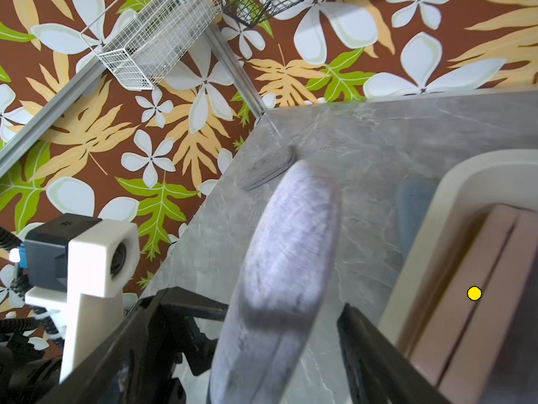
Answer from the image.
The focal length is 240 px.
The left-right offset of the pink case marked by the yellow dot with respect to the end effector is 16 centimetres right.
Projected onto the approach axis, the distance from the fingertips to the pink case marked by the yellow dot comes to 5 centimetres.
